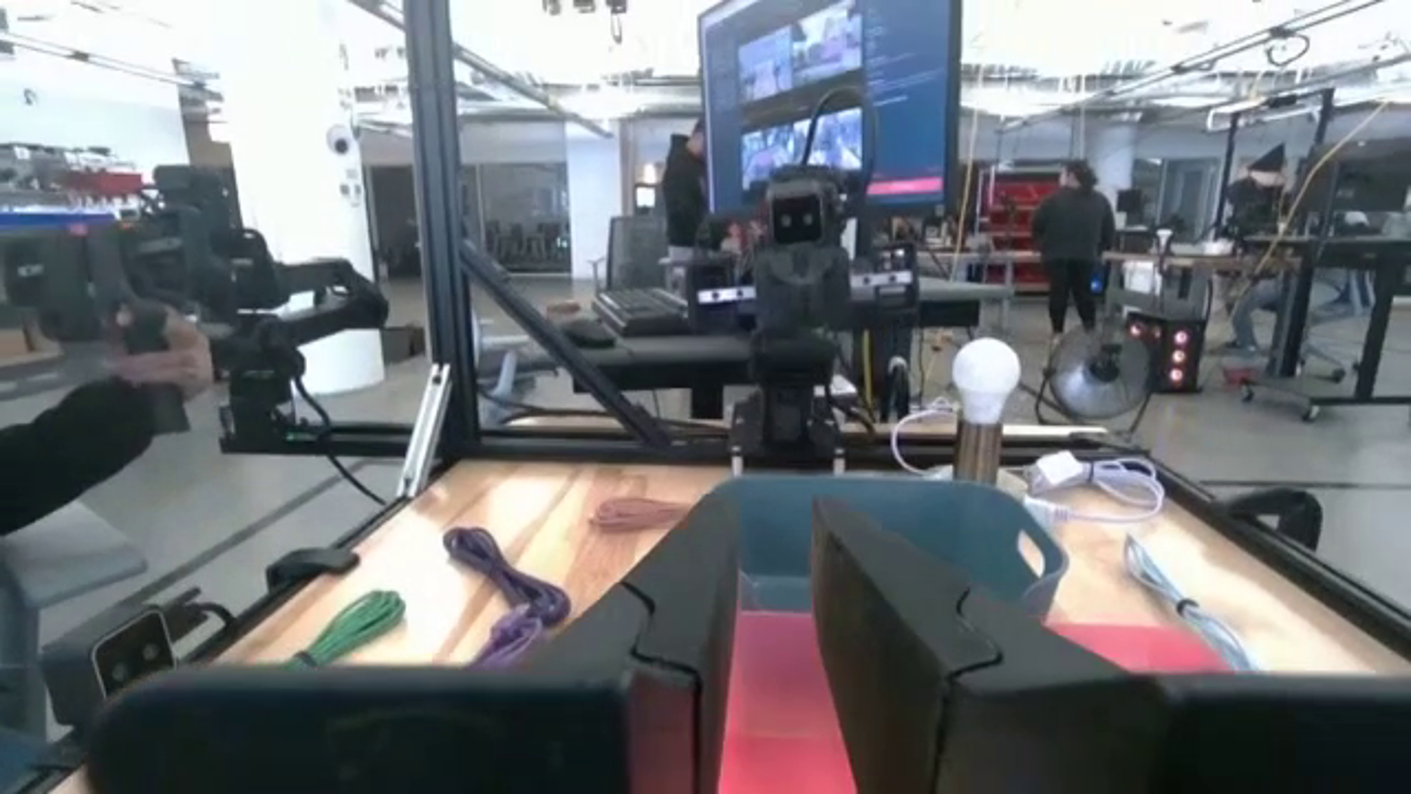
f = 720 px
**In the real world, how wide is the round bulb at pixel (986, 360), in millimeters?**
around 54 mm

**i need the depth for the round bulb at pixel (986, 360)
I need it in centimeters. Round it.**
around 62 cm

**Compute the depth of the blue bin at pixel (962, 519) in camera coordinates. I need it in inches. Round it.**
around 19 in

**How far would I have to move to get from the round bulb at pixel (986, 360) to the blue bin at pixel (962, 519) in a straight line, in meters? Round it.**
around 0.19 m

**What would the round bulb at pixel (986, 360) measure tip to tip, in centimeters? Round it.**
around 8 cm

